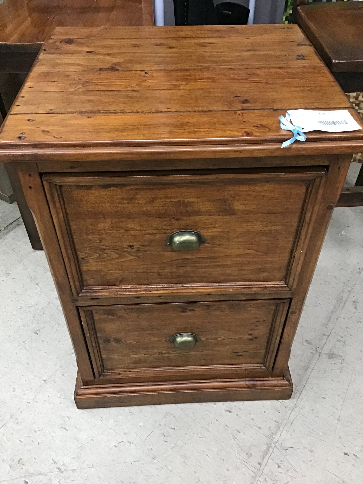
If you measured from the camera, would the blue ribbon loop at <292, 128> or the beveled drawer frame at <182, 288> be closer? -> Closer: the blue ribbon loop
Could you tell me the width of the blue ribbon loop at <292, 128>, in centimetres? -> Looks like 4.2 cm.
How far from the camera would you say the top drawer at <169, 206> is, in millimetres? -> 1051 mm.
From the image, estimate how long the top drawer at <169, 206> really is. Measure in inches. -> 16.9 in end to end.
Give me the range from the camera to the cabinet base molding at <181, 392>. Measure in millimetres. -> It's 1381 mm away.
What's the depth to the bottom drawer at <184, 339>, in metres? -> Looks like 1.277 m.
